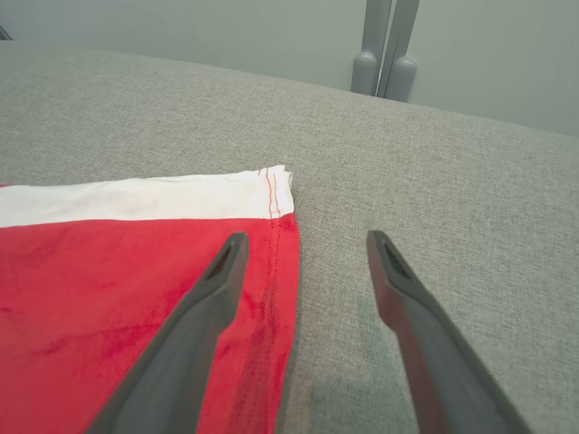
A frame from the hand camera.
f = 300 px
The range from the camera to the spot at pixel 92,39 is 681mm.
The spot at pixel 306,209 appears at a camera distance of 198mm.
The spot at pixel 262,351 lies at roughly 143mm from the camera.
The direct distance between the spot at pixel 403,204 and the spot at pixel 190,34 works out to 585mm.
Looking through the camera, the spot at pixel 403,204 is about 198mm away.
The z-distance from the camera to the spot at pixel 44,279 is 165mm.
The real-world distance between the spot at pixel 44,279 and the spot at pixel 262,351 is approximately 129mm.
